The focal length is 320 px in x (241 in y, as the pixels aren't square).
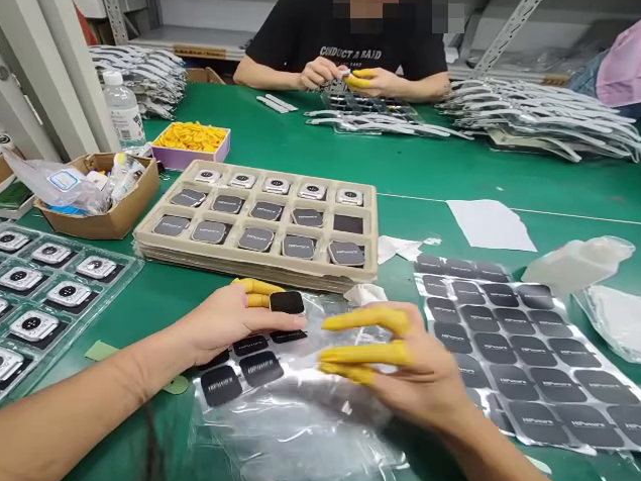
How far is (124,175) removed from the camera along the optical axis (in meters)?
0.428

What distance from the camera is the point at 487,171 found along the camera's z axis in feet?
2.604

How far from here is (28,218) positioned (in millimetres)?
409

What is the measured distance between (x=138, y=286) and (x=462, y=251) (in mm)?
479

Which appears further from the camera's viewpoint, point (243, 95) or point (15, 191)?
point (243, 95)

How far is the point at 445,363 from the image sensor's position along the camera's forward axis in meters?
0.271

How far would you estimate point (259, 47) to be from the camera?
88.1 centimetres

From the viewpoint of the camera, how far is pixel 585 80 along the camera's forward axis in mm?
1111

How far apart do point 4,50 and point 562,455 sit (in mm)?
877

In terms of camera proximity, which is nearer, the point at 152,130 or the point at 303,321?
the point at 303,321

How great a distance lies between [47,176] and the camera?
0.360m

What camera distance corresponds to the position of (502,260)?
56.1cm

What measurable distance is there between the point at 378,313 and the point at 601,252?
13.15 inches

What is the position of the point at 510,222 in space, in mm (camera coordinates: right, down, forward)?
(297, -37, 629)

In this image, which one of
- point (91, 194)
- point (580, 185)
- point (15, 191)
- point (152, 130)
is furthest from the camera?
point (580, 185)

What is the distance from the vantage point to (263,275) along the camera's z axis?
39.4 cm

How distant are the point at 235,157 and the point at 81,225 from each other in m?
0.424

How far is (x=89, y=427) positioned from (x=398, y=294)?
0.381 m

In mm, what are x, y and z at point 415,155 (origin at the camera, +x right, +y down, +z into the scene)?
(194, -242, 783)

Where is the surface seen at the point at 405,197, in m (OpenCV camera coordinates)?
(0.147, -0.104, 0.659)

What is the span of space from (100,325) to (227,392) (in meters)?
0.189

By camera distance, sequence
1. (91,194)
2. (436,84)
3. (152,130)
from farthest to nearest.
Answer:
1. (436,84)
2. (152,130)
3. (91,194)

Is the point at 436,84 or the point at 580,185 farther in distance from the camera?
the point at 436,84
